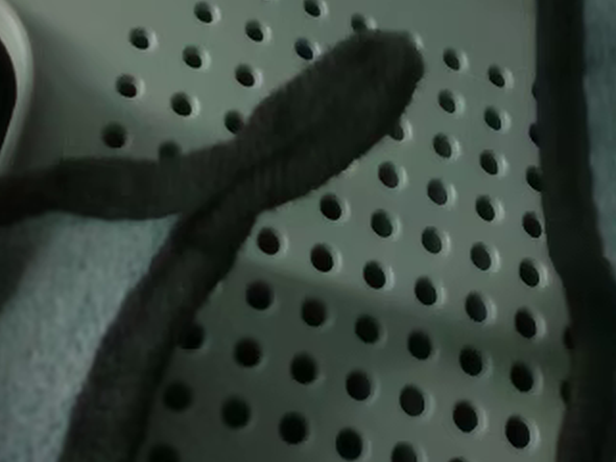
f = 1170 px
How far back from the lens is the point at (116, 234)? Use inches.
Approximately 5.8 inches.

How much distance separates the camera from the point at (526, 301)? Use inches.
Approximately 7.9 inches.

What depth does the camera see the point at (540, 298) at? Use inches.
Approximately 8.0 inches.

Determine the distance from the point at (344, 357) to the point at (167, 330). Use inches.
Approximately 2.1 inches.

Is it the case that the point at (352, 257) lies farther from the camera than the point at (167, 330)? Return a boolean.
True

